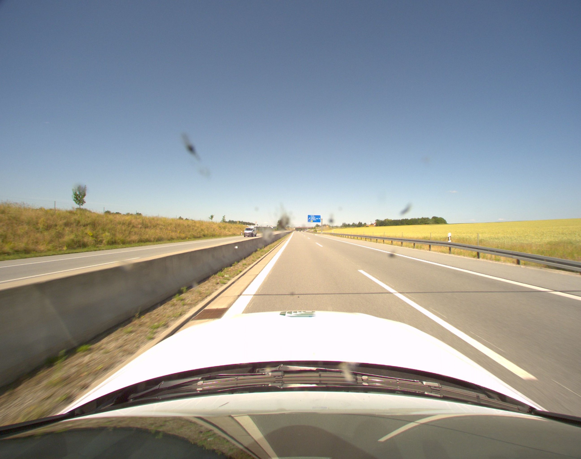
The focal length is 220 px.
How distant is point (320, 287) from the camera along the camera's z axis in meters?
5.72

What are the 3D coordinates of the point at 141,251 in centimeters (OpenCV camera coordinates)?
(-1046, 158, 1490)

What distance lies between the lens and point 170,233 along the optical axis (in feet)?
109

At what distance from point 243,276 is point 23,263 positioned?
35.6ft

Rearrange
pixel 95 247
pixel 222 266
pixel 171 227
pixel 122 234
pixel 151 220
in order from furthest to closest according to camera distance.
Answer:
1. pixel 171 227
2. pixel 151 220
3. pixel 122 234
4. pixel 95 247
5. pixel 222 266

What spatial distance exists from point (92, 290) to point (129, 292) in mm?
703

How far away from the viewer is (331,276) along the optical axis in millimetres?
6962

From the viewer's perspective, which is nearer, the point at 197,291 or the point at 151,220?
the point at 197,291

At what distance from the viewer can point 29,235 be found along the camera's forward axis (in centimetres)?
1593

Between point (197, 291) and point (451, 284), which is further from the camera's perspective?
point (451, 284)

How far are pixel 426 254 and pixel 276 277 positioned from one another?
396 inches

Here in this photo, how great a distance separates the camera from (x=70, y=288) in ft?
9.41

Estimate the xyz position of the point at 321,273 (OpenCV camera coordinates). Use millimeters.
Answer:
(916, 1552, 7539)

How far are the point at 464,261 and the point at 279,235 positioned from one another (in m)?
29.3

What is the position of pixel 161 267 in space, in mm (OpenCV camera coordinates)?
(-2945, 864, 4806)

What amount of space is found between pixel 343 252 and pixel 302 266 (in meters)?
6.29

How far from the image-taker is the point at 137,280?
4084mm

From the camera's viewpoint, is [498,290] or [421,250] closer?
[498,290]

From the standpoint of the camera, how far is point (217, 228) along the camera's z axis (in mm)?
56327

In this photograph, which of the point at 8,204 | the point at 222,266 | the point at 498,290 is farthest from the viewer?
the point at 8,204

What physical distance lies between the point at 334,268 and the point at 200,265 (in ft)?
15.9

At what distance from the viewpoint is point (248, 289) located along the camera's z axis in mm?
5643

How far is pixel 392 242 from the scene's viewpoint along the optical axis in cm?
2387
